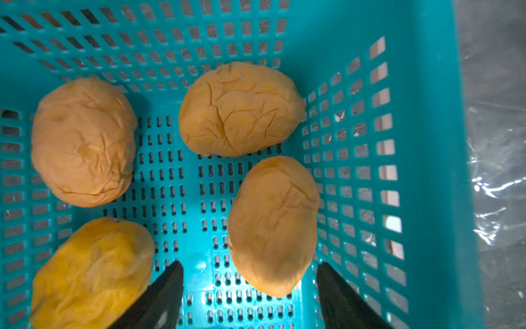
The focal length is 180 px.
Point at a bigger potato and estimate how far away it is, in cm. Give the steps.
Pixel: (243, 106)
Endpoints: (180, 129), (295, 88)
Span in pixels = √((295 - 180)² + (129 - 88)²) = 122 px
Actual span ≈ 8.3 cm
Distance = focal length × actual span / span in pixels = 180 × 8.3 / 122 = 12.2 cm
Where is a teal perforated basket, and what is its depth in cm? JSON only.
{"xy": [368, 56], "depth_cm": 8.8}
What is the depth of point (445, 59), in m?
0.065
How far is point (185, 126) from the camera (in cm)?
12.3
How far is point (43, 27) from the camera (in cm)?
10.0
